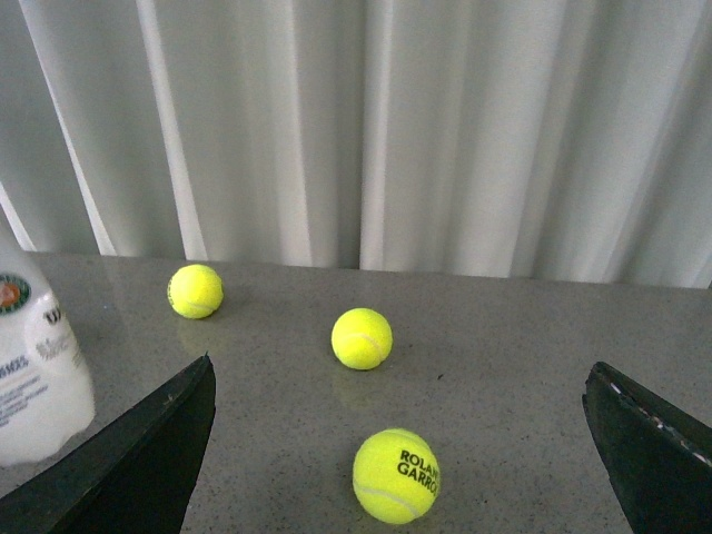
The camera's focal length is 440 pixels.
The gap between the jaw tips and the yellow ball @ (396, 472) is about 256 mm.
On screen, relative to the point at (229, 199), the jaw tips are lower.
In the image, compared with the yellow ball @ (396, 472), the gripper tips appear higher.
